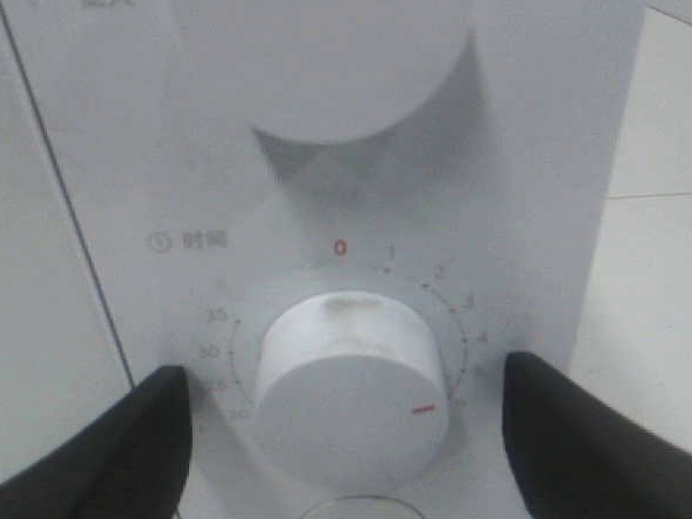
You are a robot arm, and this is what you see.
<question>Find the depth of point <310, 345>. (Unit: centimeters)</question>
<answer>10.2</answer>
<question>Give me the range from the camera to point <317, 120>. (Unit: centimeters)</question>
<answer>7.6</answer>
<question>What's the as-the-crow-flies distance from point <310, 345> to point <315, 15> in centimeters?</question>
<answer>5.6</answer>
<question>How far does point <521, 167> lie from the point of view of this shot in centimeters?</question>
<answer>9.8</answer>
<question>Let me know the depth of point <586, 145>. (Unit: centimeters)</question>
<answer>9.7</answer>
